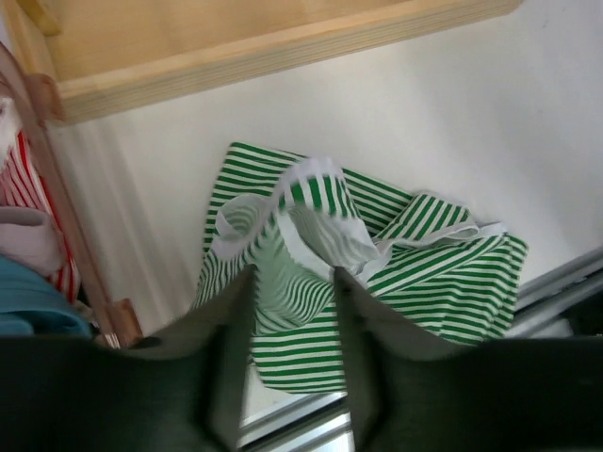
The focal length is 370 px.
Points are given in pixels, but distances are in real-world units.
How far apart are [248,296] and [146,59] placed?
373mm

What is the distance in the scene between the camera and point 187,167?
39.1 cm

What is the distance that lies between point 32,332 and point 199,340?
0.259m

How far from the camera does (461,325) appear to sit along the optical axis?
0.386 m

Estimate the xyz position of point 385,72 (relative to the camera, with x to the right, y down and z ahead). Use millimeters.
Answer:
(100, -189, 441)

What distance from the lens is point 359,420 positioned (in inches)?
3.59

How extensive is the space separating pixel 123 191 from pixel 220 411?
0.352 m

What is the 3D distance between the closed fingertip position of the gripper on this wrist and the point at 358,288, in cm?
3.7

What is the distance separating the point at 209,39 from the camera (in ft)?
1.335

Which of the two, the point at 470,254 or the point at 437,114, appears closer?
the point at 470,254

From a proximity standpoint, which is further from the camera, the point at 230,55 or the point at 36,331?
the point at 230,55

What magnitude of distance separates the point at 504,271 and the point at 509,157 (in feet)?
0.484

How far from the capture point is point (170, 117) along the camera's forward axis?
15.53 inches

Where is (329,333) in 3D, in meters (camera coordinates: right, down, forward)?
(0.027, 0.106, 0.372)

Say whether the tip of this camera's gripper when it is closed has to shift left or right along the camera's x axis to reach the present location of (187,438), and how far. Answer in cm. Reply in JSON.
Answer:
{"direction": "left", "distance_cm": 1.8}

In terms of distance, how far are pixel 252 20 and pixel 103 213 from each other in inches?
10.65

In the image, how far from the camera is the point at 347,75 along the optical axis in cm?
43.3

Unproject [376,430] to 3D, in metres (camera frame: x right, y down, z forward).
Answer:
(0.015, 0.041, 0.073)

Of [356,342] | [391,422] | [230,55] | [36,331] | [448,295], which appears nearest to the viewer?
[391,422]

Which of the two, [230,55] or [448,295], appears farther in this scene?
[448,295]

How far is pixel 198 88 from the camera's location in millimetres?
395

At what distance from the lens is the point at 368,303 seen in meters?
0.104

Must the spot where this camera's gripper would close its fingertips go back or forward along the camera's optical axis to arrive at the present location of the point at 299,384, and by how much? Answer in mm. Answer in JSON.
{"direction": "forward", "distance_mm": 210}

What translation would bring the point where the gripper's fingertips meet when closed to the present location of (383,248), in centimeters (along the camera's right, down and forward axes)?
(8.5, 0.0, 22.6)

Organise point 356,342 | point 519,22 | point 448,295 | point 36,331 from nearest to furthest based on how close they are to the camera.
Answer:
point 356,342 → point 36,331 → point 448,295 → point 519,22

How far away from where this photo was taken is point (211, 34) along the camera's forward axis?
0.408m

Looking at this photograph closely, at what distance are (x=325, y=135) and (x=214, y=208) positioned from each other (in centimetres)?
15.0
